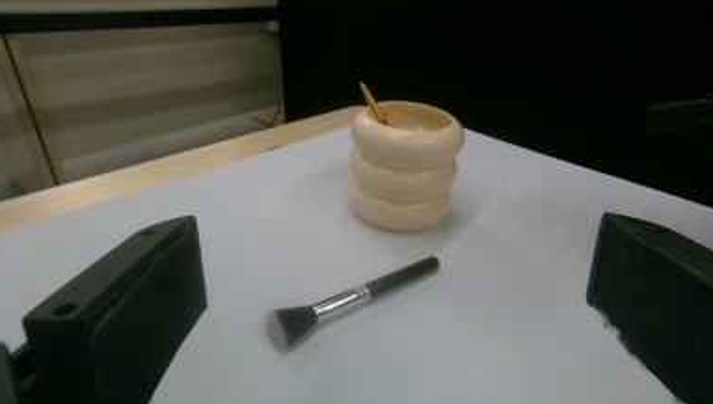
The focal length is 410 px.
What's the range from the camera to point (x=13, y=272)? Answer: 29.6 centimeters from the camera.
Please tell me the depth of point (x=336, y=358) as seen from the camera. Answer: It's roughly 25.5 centimeters from the lens.
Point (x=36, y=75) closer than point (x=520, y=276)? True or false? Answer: False
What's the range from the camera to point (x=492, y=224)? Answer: 40.3 centimeters, roughly.
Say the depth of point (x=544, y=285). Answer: 32.9 centimeters from the camera.
